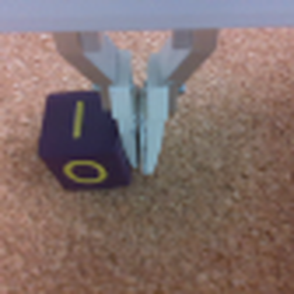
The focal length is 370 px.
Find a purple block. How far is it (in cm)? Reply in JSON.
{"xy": [78, 141], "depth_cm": 15.4}
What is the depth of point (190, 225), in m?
0.179
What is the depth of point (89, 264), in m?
0.169
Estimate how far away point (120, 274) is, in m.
0.167
